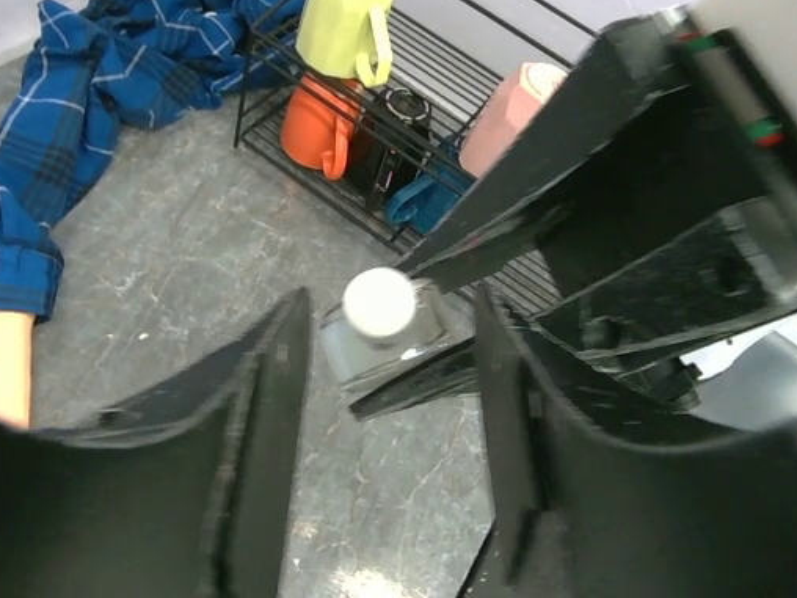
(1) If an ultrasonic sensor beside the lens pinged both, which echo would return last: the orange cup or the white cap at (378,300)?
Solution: the orange cup
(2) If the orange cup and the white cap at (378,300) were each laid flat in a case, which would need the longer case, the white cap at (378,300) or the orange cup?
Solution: the orange cup
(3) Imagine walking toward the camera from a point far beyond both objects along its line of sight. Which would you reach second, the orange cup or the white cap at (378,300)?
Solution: the white cap
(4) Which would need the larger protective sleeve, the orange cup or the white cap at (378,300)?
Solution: the orange cup
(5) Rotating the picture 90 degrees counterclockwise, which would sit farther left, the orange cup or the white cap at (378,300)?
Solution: the orange cup
